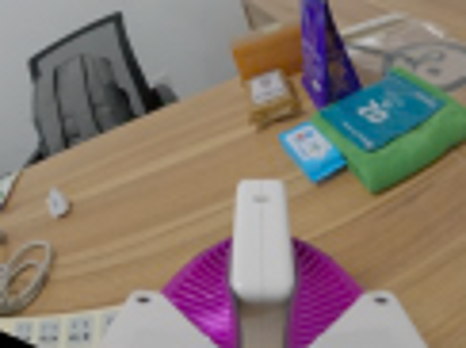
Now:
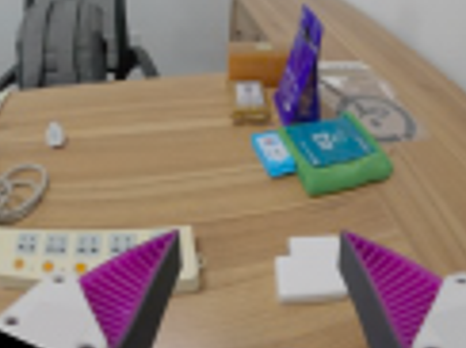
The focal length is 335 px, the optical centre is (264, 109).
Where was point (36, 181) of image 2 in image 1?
[40, 260]
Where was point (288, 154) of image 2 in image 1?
[330, 145]
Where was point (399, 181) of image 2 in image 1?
out of view
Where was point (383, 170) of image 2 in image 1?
[464, 125]
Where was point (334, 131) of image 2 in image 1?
[384, 96]
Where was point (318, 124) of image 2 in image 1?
[361, 94]
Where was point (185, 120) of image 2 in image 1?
[198, 143]
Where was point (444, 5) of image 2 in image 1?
out of view
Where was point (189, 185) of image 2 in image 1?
[208, 224]
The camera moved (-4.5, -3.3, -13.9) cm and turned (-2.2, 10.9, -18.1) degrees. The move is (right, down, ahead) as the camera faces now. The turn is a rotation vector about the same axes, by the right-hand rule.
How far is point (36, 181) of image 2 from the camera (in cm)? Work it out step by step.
Match in image 1: (40, 260)
Lens distortion: too large to triangulate
Estimated depth ≈ 40.6 cm
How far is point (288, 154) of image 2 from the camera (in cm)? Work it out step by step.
Match in image 1: (330, 145)
Lens distortion: small
With the camera's turn undone = (330, 145) rotated by (2.2, -10.9, 18.1) degrees = (254, 140)
Shift in x = 254 − 288 = -34 px
Pixels from centre = 254 − 264 = -10 px
Depth = (focal length × move right − pixels from centre × move ahead) ÷ shift = (335 × (-4.5) − (-10) × (-13.9)) ÷ (-34) = (-1507.5 − 139) ÷ (-34) = -1646.5 ÷ (-34) = 48.4 cm
